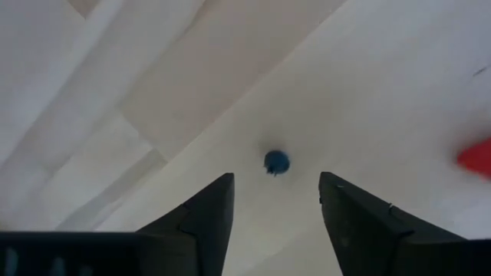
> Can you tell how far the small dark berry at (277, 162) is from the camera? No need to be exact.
Maybe 6 inches.
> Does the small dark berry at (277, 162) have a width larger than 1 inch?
no
